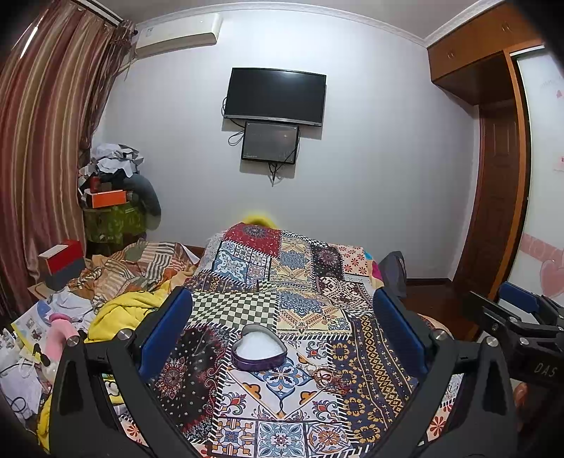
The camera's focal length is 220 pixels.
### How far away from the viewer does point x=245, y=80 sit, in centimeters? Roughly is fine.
134 centimeters.

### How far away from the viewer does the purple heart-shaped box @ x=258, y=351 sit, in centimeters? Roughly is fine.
35 centimeters.

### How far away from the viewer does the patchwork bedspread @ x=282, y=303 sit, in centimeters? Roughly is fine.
50 centimeters.

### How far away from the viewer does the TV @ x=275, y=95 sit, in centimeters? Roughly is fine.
138 centimeters.

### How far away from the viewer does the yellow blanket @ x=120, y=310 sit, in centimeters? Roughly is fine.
42 centimeters.

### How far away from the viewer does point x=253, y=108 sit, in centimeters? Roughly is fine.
141 centimeters.

